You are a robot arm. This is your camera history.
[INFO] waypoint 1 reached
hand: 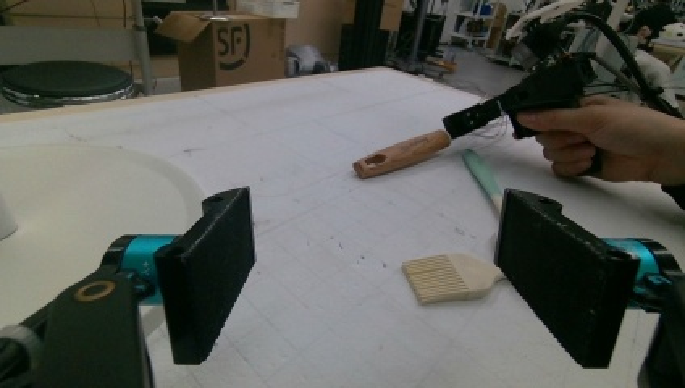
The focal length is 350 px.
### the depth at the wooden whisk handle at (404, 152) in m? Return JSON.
{"estimate_m": 0.325}

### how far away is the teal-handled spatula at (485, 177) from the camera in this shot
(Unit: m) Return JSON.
{"estimate_m": 0.326}

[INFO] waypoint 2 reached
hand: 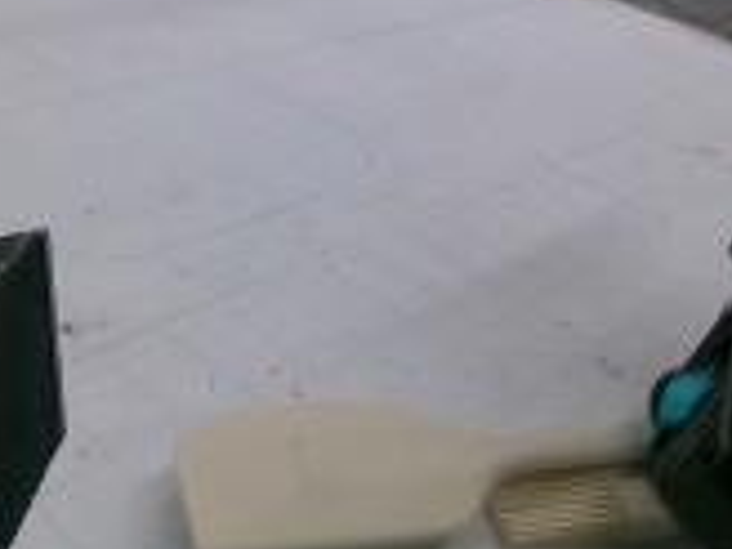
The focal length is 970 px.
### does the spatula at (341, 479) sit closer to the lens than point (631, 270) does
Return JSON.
{"estimate": true}

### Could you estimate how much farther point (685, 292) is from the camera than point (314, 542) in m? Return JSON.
{"estimate_m": 0.129}

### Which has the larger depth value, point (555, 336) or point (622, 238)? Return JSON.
{"estimate": "point (622, 238)"}

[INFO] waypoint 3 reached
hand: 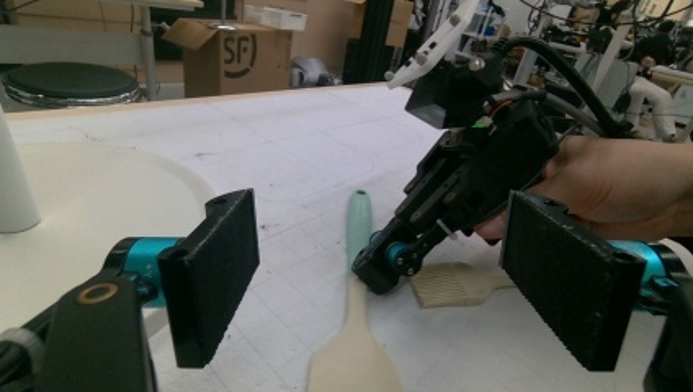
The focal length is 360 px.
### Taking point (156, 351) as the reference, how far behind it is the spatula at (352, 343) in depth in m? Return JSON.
{"estimate_m": 0.024}

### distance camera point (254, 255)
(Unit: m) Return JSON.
{"estimate_m": 0.099}

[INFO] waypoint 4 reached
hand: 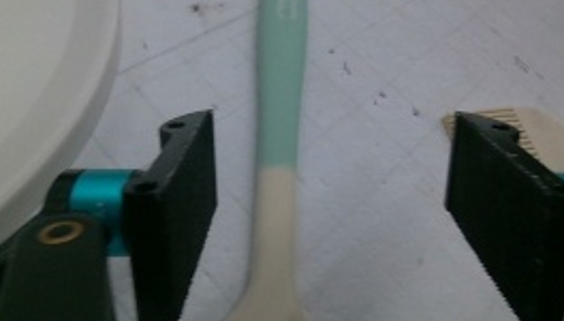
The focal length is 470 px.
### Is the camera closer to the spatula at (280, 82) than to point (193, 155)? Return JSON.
{"estimate": false}

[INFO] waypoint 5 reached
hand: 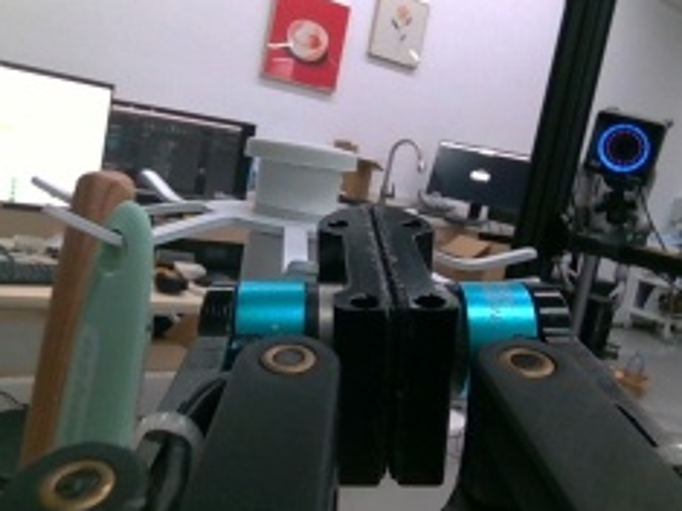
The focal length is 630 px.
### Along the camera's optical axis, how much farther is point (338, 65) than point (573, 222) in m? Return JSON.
{"estimate_m": 2.073}

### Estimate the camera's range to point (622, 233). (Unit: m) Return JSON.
{"estimate_m": 1.331}

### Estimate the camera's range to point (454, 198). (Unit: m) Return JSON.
{"estimate_m": 3.686}

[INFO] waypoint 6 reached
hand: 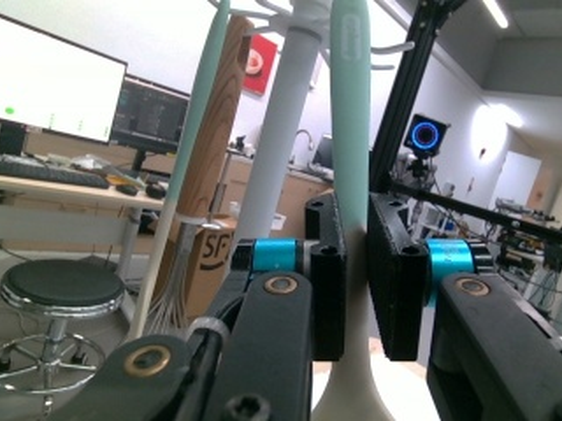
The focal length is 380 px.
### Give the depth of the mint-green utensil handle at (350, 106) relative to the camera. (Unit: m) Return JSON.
{"estimate_m": 0.108}

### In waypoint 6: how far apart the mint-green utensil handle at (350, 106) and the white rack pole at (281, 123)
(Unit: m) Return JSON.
{"estimate_m": 0.092}

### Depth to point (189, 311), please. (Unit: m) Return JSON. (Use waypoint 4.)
{"estimate_m": 0.114}

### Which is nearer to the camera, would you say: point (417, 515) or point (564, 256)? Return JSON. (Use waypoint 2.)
{"estimate": "point (417, 515)"}

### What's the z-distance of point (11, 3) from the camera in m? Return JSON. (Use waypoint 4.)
{"estimate_m": 0.130}

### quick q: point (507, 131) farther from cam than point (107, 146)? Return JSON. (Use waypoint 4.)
{"estimate": false}

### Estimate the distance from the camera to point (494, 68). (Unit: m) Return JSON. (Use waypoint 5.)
{"estimate_m": 4.035}

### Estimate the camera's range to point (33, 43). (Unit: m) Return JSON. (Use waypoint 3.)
{"estimate_m": 1.463}

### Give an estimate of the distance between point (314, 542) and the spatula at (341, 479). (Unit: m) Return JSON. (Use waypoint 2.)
{"estimate_m": 0.020}

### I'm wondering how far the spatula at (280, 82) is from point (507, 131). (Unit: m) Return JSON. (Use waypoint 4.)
{"estimate_m": 0.081}

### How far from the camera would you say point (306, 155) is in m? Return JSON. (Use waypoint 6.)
{"estimate_m": 3.774}

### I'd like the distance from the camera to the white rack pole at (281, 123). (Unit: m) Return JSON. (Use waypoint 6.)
{"estimate_m": 0.197}

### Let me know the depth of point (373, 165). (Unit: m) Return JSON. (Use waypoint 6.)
{"estimate_m": 1.532}

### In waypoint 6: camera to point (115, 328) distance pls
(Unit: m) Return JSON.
{"estimate_m": 1.816}

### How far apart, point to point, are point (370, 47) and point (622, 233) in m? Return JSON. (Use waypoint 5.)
{"estimate_m": 2.518}

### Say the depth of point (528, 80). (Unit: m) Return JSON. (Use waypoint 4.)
{"estimate_m": 0.203}

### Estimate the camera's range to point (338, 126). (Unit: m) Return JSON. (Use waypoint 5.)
{"estimate_m": 3.550}

